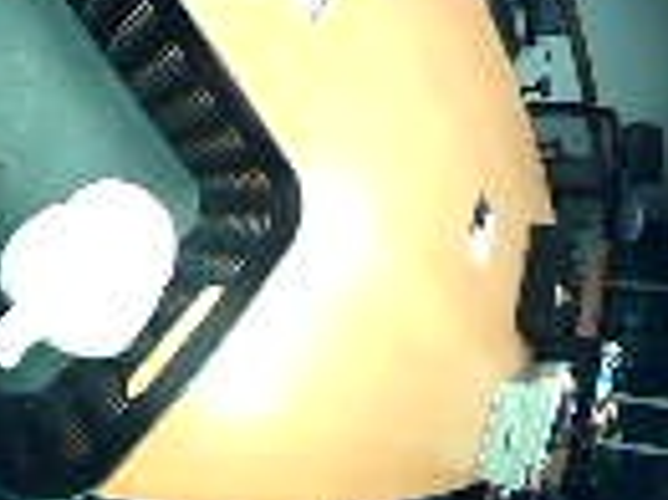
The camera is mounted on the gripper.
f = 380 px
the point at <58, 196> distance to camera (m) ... 0.268
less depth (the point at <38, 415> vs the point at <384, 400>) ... point at <38, 415>
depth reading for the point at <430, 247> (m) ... 0.777
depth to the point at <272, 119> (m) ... 0.443
